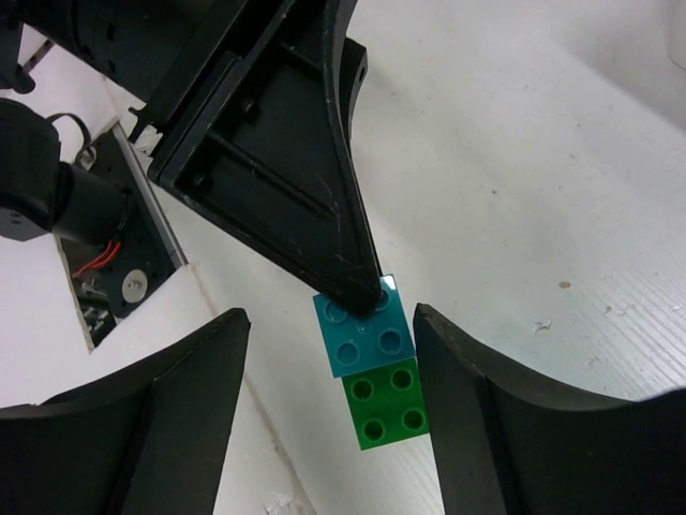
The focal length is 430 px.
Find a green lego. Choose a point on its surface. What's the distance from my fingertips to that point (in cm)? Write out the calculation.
Where the fingertips would meet: pixel (330, 315), depth: about 14.9 cm
Green lego: pixel (384, 396), depth: about 15.3 cm
Forward = object depth - fingertip depth = 15.3 - 14.9 = 0.4 cm
Right of the fingertips: about 1.9 cm
Down from the fingertips: about 3.0 cm
Straight-line distance = sqrt(forward^2 + right^2 + down^2) = sqrt(0.4^2 + 1.9^2 + 3.0^2) = 3.6 cm
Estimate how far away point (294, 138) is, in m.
0.147
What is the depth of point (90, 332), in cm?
38.8
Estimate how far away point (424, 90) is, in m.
0.304
